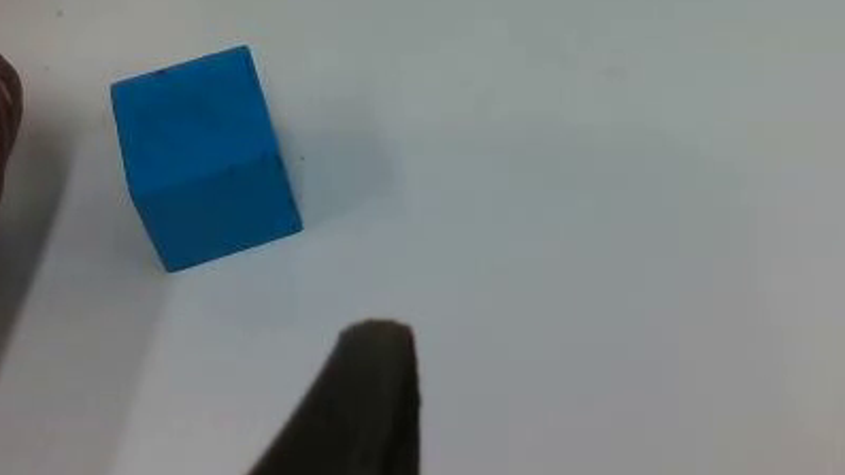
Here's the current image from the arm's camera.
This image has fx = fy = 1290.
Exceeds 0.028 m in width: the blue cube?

Yep

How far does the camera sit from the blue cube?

0.42 m.

